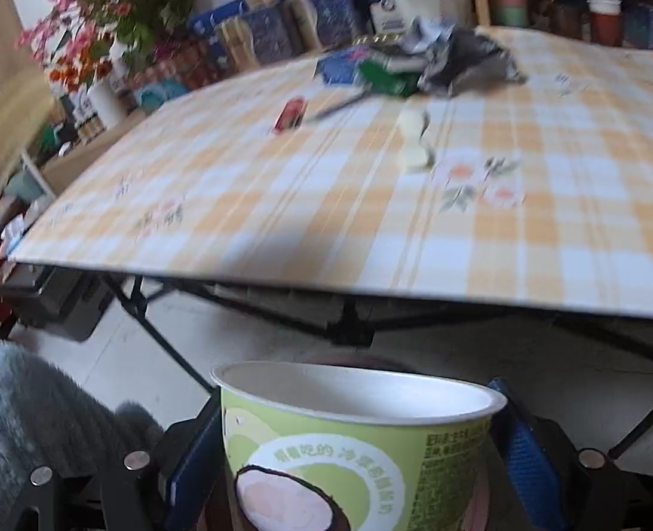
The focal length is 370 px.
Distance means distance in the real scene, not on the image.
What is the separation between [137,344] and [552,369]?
3.481 feet

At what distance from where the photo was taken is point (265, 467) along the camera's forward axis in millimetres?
71

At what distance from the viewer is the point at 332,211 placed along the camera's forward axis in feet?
0.801

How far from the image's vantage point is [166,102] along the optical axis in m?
0.835

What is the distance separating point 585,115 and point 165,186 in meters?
0.436

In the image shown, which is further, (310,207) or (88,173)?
(88,173)

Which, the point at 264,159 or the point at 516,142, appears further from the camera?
the point at 264,159

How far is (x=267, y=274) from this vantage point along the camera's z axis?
0.719ft

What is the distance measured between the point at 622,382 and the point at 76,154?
1.872 meters

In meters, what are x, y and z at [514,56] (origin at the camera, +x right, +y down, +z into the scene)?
(0.252, -0.301, 0.408)

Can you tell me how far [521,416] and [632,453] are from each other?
625 millimetres

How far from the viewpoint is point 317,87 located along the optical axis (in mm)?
471

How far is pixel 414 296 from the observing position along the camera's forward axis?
0.176 m

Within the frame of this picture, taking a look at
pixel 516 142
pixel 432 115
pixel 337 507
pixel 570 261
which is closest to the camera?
pixel 337 507

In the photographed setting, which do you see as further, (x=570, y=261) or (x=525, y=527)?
(x=525, y=527)

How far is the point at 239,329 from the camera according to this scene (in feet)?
2.922

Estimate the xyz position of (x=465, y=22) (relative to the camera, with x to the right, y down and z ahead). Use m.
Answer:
(0.244, -0.465, 0.549)

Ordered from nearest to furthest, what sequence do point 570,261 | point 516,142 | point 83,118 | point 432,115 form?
point 570,261 < point 516,142 < point 432,115 < point 83,118

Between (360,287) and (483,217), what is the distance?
3.29 inches

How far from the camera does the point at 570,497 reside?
2.13 inches

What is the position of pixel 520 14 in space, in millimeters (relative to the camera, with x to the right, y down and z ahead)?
(331, -466, 484)

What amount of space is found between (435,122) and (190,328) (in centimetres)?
85.1

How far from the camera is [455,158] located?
0.821 ft
